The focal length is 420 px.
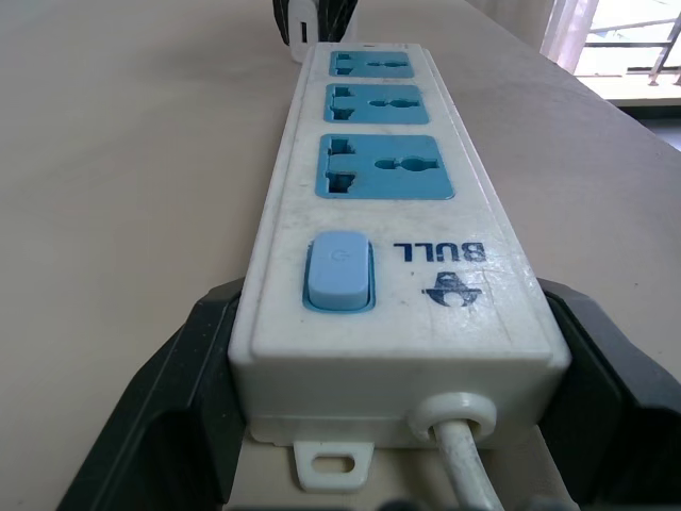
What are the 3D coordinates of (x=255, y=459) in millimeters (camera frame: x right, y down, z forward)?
(-17, 40, 82)

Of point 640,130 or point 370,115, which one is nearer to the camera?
point 370,115

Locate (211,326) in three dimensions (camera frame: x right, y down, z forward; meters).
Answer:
(-0.022, 0.012, 0.072)

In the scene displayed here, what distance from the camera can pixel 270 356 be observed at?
65mm

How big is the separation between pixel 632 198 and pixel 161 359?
0.167 meters

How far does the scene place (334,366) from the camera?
0.067m

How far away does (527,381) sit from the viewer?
0.068m

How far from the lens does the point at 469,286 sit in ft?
0.249

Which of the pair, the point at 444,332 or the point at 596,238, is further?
the point at 596,238

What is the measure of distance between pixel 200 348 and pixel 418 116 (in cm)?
9.9

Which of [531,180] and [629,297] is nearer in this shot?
[629,297]

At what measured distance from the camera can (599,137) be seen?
0.191 m

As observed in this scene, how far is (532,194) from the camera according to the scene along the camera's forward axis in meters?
0.153

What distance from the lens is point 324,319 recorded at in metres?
0.071

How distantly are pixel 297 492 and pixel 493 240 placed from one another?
6.4 cm

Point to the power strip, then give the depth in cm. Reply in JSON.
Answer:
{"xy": [387, 202], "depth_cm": 9.4}

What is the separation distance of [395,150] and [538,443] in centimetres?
7.7

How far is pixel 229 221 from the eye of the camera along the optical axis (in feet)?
0.454
